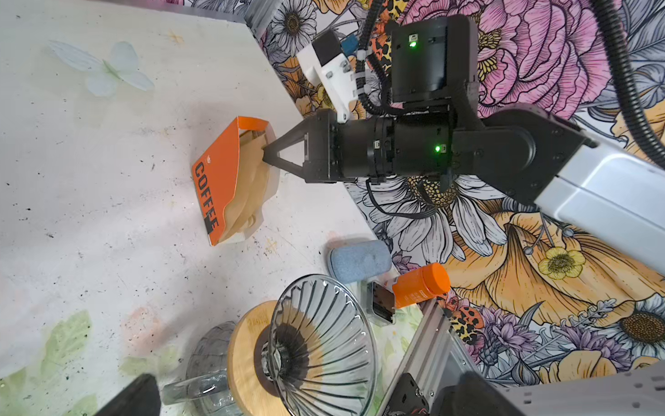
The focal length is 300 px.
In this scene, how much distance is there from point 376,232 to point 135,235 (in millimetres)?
523

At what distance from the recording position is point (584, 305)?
57.1cm

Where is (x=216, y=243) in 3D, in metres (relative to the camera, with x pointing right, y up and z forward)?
(-0.154, -0.044, 0.388)

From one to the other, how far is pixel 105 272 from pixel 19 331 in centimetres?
7.7

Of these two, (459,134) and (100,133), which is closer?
(459,134)

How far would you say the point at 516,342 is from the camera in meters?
0.65

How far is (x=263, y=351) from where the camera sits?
264mm

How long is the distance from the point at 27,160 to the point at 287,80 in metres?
0.55

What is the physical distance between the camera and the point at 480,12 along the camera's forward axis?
52.1 centimetres

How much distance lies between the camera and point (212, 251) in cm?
38.9

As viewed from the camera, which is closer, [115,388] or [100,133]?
[115,388]

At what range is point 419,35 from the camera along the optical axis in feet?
0.87

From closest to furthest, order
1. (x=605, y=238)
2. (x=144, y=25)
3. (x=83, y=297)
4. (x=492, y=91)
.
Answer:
(x=605, y=238) < (x=83, y=297) < (x=144, y=25) < (x=492, y=91)

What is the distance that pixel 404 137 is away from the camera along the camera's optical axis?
0.29m

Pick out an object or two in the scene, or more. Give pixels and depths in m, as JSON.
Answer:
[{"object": "orange box", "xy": [215, 178], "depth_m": 0.377}, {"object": "small black block", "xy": [380, 302], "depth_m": 0.530}, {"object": "orange canister", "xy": [423, 286], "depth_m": 0.539}]

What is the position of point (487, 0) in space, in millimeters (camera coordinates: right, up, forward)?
(241, 304, 512)

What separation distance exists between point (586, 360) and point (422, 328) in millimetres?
290

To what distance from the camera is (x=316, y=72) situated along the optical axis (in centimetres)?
32.5
